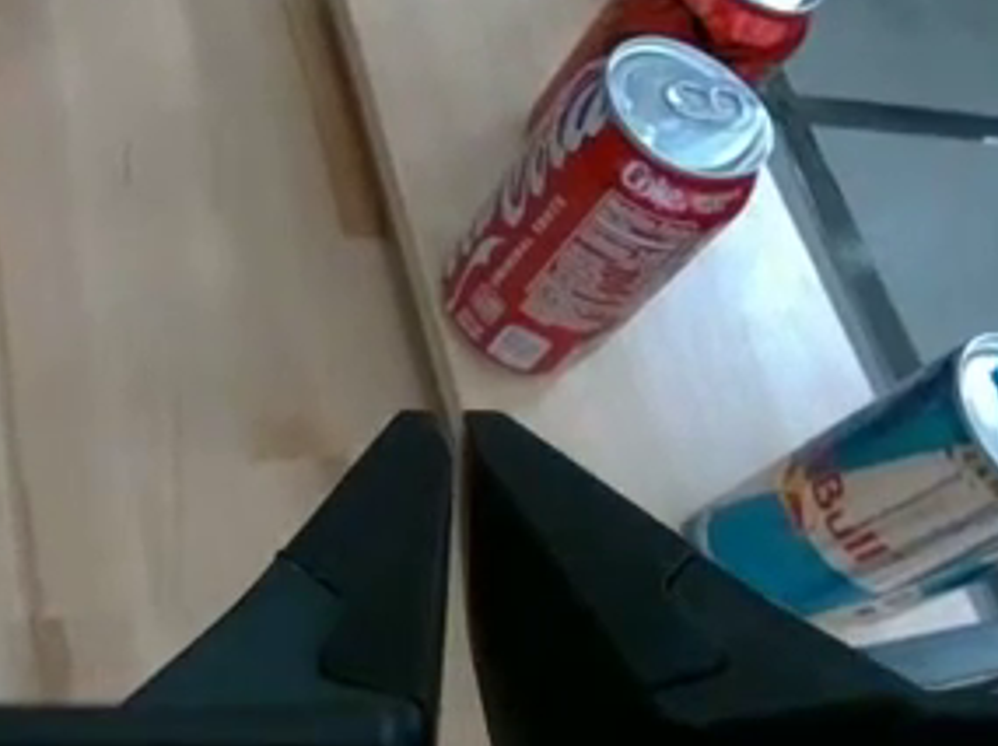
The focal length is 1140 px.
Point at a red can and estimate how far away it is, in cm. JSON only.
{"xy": [625, 190], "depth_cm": 33.2}
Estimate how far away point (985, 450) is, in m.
0.292
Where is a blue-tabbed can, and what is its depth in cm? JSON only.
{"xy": [968, 471], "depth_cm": 29.6}
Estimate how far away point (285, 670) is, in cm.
6.1
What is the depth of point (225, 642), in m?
0.064
